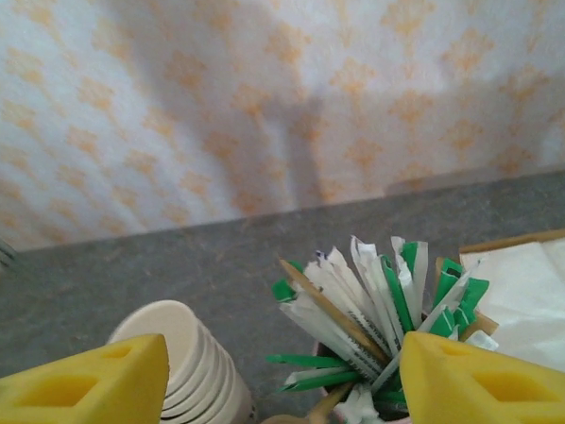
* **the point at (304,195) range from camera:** 64.1 cm
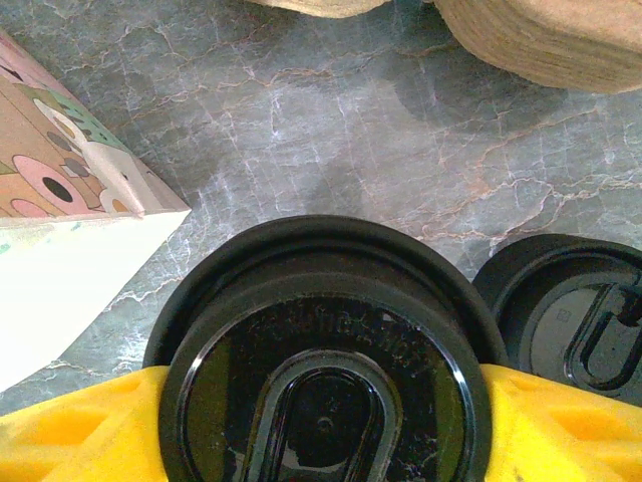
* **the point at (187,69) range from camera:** 19.1 cm
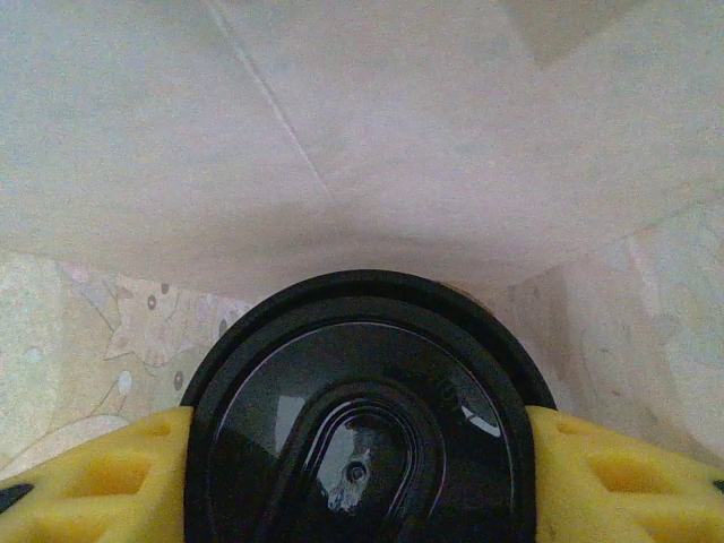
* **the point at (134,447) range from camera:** 6.8 cm
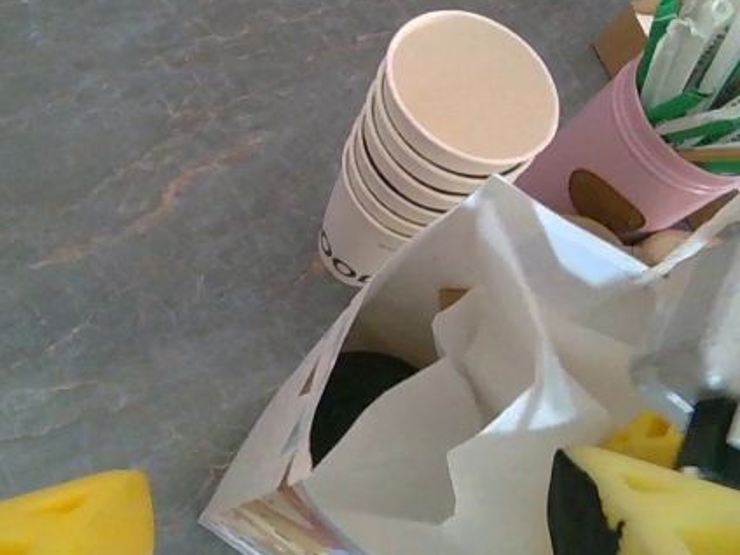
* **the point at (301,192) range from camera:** 49.5 cm
